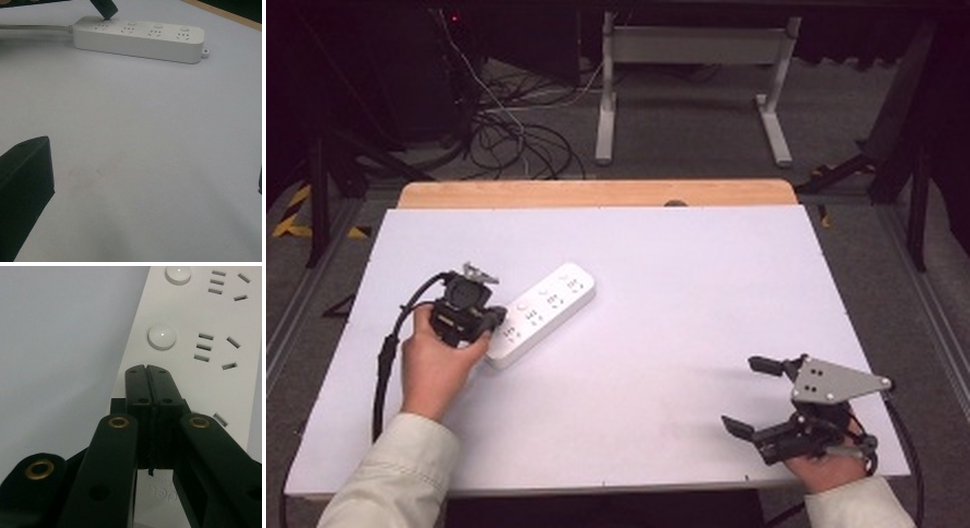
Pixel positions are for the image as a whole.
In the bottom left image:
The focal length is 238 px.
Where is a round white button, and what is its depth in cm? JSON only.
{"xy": [162, 337], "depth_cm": 12.0}
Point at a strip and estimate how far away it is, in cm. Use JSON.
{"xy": [226, 326], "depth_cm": 12.6}
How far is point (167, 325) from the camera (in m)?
0.124
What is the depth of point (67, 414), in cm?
14.3
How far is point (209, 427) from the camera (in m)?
0.073
